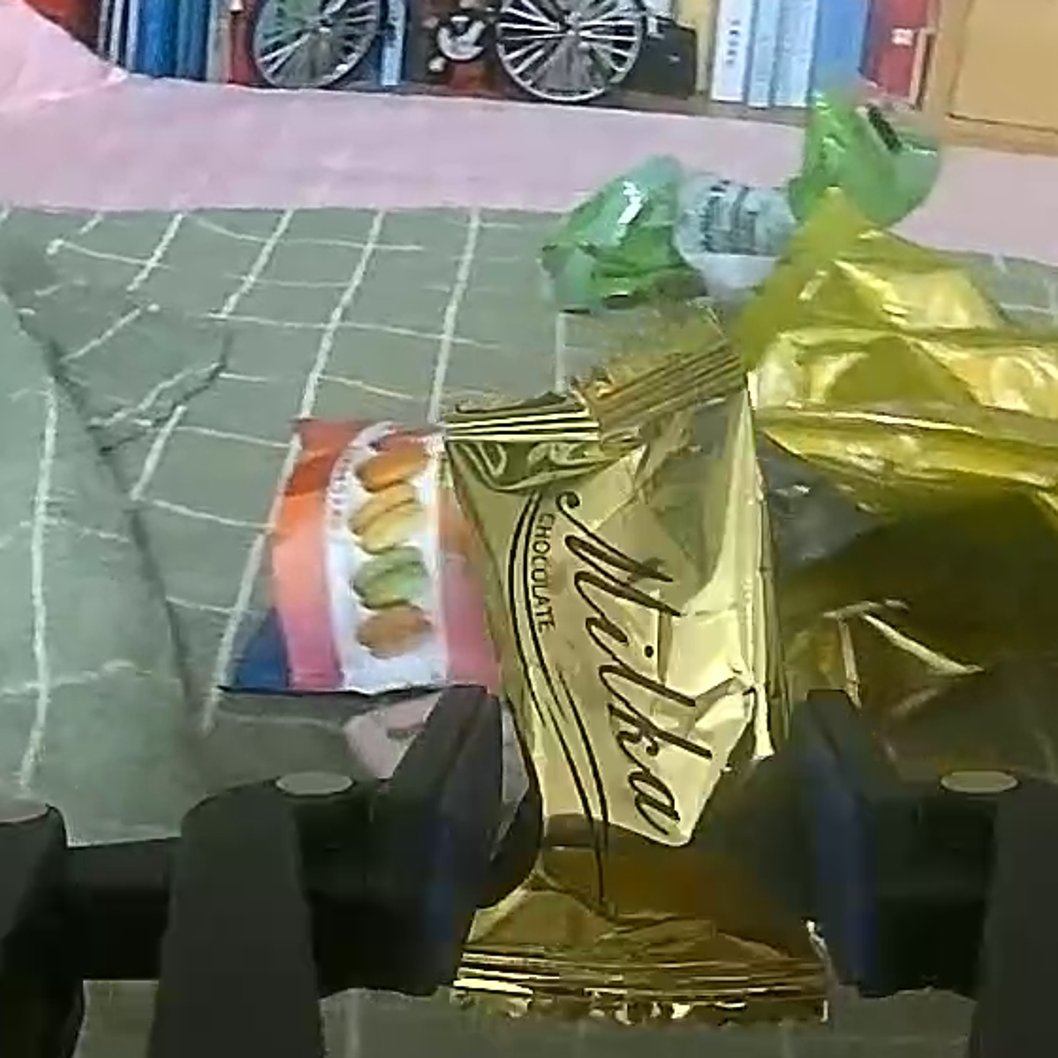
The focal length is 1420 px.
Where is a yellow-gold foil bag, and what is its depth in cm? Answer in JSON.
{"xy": [618, 524], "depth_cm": 14.6}
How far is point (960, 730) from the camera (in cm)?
24.8
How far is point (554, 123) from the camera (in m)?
0.56
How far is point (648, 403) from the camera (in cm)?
15.2
